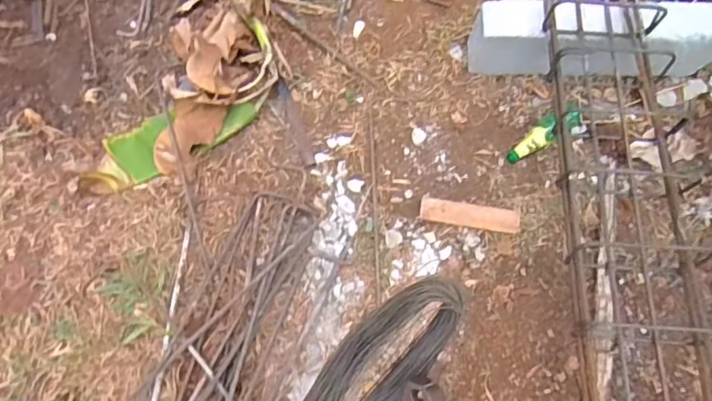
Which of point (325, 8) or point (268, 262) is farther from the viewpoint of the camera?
point (325, 8)

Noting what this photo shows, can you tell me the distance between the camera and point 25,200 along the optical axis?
48.23 inches

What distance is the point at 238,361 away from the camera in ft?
3.571

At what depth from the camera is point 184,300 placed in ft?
3.747

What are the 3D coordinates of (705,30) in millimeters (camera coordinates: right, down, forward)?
(779, -379, 1169)

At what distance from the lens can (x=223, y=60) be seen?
1234 millimetres

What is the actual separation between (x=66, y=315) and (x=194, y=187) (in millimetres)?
386

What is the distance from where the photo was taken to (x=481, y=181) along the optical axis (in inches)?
50.10

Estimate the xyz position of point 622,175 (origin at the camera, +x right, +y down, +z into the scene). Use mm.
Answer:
(620, -59, 1220)

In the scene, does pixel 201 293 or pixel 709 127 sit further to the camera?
pixel 709 127

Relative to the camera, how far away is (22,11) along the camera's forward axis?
1313 millimetres

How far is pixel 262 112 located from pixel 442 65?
47.5 centimetres

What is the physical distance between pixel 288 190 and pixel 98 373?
1.836 feet

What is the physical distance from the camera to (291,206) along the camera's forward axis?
4.050ft

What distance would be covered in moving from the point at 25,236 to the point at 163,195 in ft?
1.052

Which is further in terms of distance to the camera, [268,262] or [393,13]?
[393,13]

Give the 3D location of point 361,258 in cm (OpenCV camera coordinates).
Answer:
(1.3, 13.3, 119.5)

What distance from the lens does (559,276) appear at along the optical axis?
3.823 feet

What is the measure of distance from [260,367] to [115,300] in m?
0.357

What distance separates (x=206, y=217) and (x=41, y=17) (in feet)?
2.208

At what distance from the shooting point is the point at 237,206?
1234 mm
